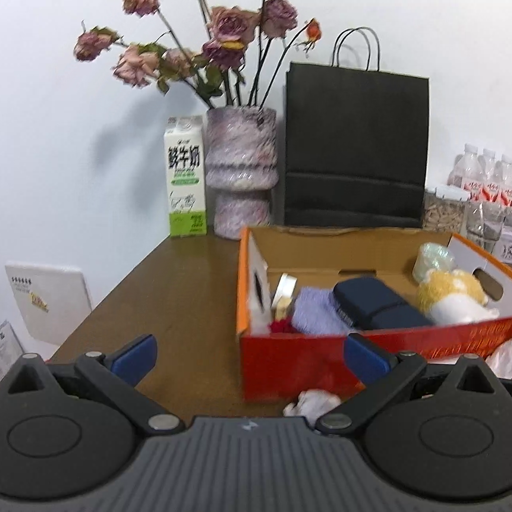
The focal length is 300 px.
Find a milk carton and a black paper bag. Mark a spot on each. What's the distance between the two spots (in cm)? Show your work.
Milk carton: pixel (186, 177), depth: about 52.4 cm
Black paper bag: pixel (355, 145), depth: about 45.1 cm
Difference in the image plane: about 30.2 cm
Depth difference = 52.4 - 45.1 = 7.3 cm
Straight-line distance = sqrt(difference in the image plane^2 + depth difference^2) = sqrt(30.2^2 + 7.3^2) = 31.1 cm
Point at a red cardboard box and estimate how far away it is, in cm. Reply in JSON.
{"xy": [304, 360], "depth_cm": 18.6}
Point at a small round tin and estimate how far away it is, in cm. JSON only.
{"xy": [284, 285], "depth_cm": 31.1}
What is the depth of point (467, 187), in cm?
48.0
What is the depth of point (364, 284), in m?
0.313
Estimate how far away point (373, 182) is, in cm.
46.8
